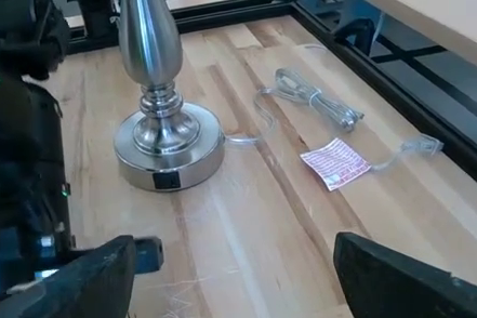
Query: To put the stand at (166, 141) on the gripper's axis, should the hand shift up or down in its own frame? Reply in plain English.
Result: You'd move down.
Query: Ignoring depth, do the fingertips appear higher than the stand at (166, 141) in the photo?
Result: No.
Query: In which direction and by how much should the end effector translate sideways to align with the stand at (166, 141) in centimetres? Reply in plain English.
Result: 5.2 cm left, approximately.
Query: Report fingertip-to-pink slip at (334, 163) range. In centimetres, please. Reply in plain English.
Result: 31.4 cm from the fingertips.
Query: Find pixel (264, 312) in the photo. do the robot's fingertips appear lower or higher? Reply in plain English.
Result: In the photo, the robot's fingertips appear higher than pixel (264, 312).
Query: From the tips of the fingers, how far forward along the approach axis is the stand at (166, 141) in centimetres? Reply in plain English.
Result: 27.7 cm ahead.
